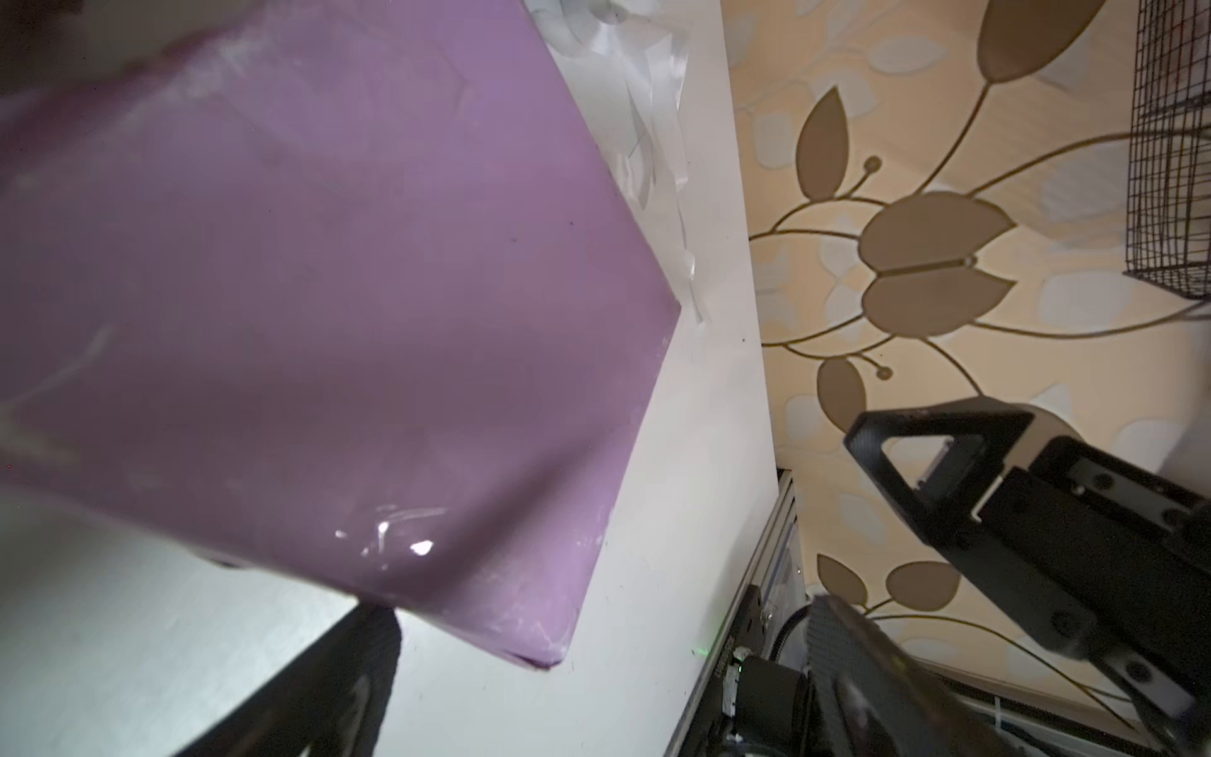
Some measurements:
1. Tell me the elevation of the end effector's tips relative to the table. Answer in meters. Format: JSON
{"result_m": 0.10}
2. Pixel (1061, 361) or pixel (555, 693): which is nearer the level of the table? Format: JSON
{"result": "pixel (555, 693)"}
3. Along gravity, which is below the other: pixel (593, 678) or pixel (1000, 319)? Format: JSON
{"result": "pixel (593, 678)"}
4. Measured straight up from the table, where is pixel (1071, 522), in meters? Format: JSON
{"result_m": 0.21}
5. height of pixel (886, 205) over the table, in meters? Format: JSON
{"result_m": 0.13}
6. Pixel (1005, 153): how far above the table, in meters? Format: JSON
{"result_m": 0.23}
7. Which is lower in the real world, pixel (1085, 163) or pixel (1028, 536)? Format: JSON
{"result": "pixel (1028, 536)"}
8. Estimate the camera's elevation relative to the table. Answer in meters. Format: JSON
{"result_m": 0.16}
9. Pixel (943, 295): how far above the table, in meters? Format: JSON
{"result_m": 0.18}
